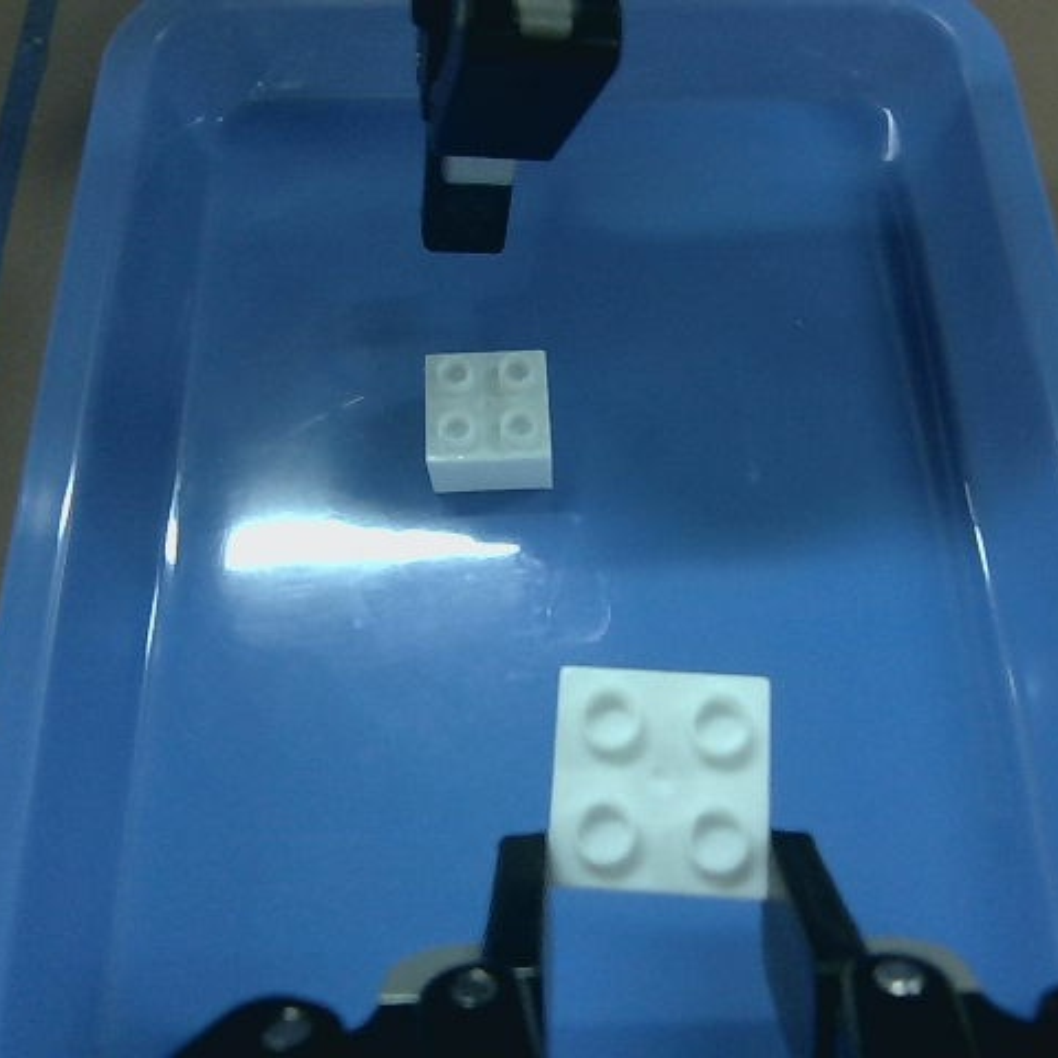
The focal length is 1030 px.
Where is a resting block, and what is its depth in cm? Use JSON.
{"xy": [490, 419], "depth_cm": 26.0}
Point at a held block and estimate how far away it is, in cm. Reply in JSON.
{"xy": [664, 781], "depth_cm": 14.7}
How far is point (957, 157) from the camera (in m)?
0.30
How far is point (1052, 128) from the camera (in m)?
0.33
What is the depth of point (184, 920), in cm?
23.4
